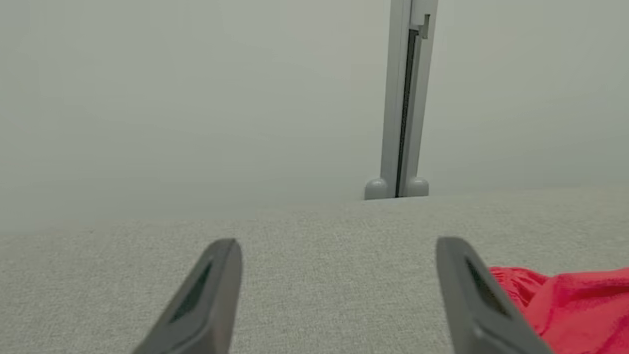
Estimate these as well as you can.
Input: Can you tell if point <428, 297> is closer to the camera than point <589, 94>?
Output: yes
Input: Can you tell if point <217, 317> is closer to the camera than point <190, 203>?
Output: yes
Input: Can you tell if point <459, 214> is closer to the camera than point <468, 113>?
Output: yes
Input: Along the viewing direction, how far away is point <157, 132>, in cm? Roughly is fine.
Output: 76 cm
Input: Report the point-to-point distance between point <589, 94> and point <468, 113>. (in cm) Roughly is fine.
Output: 22 cm
